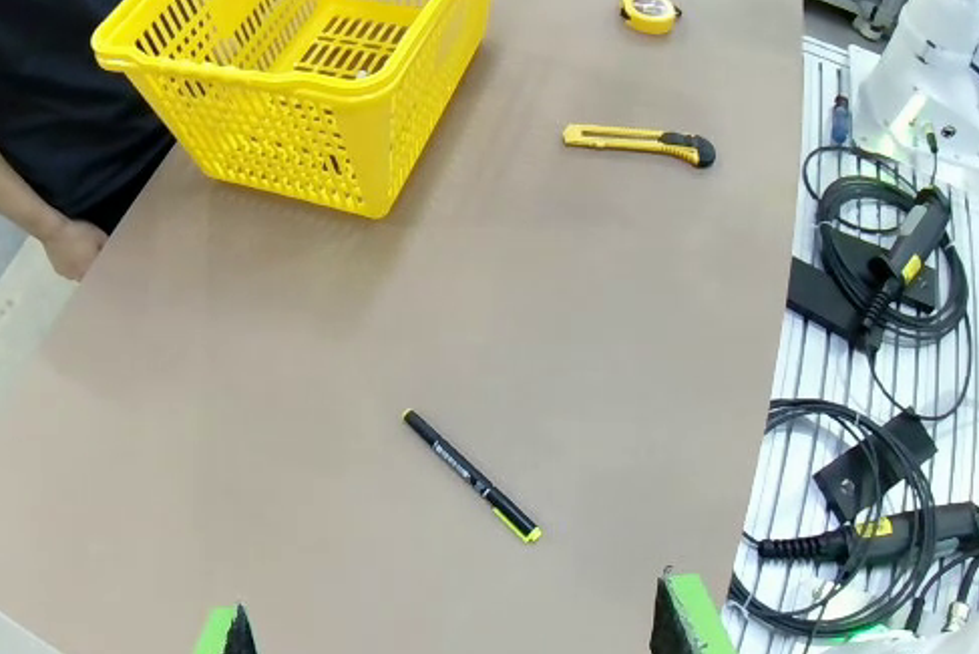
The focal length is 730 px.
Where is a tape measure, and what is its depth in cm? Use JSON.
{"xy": [648, 13], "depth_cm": 69.9}
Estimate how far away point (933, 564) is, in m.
0.559
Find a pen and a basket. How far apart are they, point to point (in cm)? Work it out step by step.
Pen: pixel (457, 461), depth ≈ 51.7 cm
Basket: pixel (300, 45), depth ≈ 72.2 cm
Gap across the image ≈ 44.6 cm
Depth gap = 72.2 - 51.7 = 20.5 cm
Straight-line distance = √(gap across the image² + depth gap²) = √(44.6² + 20.5²) = 49.1 cm
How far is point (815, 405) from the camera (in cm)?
63.8
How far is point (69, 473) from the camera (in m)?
0.543
